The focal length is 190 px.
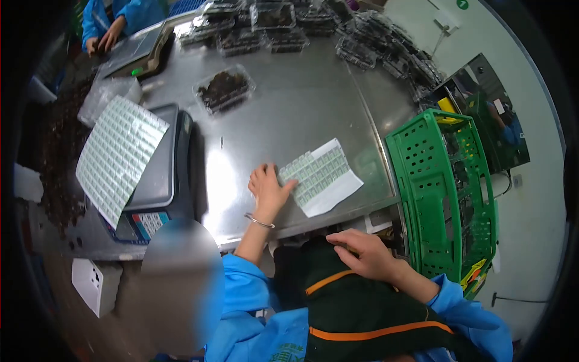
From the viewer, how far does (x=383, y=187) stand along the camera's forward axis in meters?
0.564

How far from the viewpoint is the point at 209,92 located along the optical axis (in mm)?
455

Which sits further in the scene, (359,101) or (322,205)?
(359,101)

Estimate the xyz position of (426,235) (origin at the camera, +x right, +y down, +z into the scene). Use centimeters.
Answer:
(40.9, 17.8, 45.5)

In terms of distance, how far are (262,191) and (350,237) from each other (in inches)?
8.48

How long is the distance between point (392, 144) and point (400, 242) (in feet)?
1.124

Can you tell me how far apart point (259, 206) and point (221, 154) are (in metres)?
0.210

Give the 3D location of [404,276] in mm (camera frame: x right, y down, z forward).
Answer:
(178, 161, 237)

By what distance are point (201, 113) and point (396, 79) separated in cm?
83.2

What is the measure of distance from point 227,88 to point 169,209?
0.363 metres

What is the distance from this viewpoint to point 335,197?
0.505 m

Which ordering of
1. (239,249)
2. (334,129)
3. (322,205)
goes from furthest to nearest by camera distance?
(334,129) > (322,205) > (239,249)

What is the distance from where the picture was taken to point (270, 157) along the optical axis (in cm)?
50.3

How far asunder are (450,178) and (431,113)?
0.177 meters

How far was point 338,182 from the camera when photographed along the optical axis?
1.709ft

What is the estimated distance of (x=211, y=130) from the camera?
0.485m

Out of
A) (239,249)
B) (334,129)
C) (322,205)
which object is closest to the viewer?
(239,249)

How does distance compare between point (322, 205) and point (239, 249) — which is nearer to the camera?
point (239, 249)

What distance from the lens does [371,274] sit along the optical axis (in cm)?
25.2

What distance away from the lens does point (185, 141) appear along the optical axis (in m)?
0.403

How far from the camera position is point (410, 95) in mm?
691

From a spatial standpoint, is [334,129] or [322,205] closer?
[322,205]

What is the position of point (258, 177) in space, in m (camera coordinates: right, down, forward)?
(-0.091, -0.003, 0.431)
